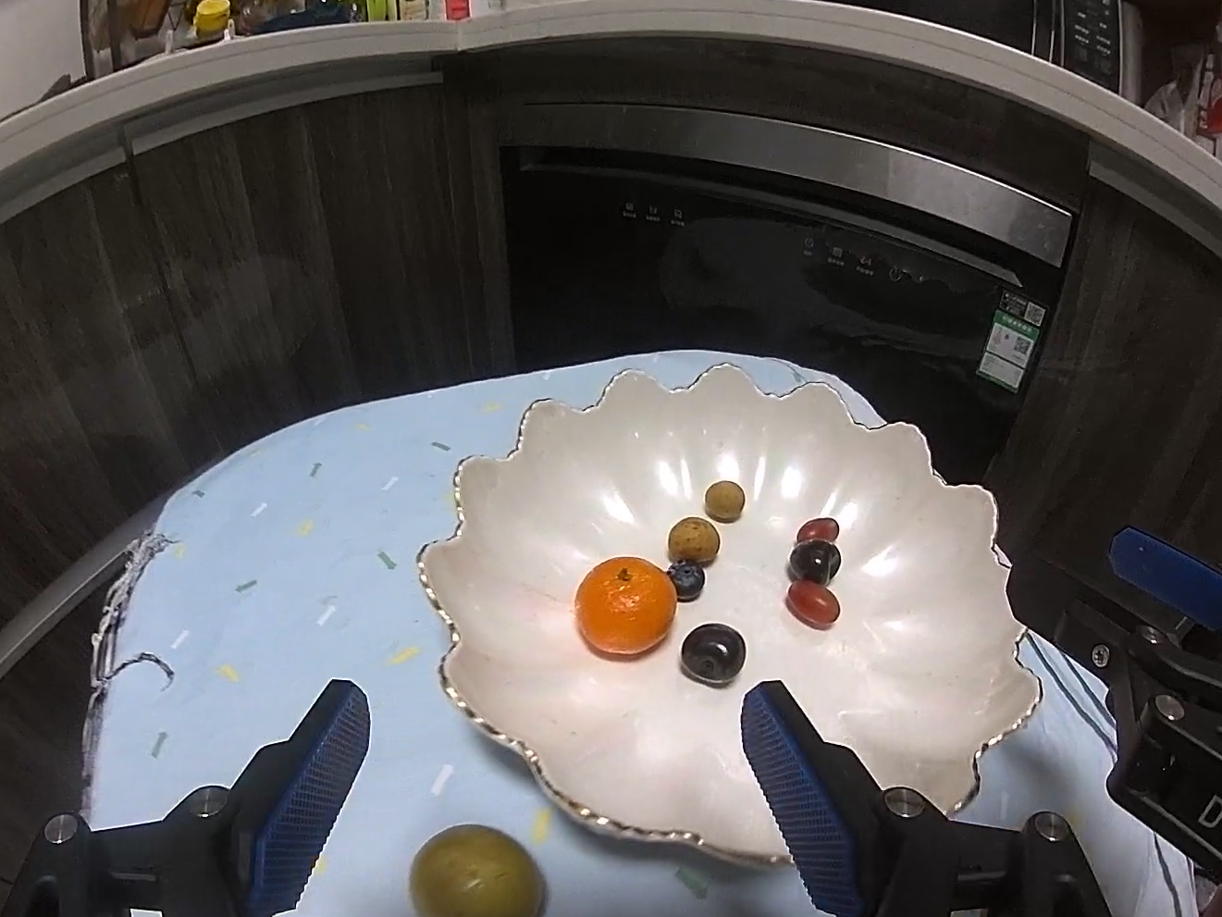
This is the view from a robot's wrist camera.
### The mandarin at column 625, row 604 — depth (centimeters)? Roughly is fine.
Around 25 cm.

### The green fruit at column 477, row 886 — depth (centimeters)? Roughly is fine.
Around 16 cm.

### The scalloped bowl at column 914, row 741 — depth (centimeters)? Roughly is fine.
Around 20 cm.

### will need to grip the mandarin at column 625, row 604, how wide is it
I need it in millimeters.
About 47 mm.

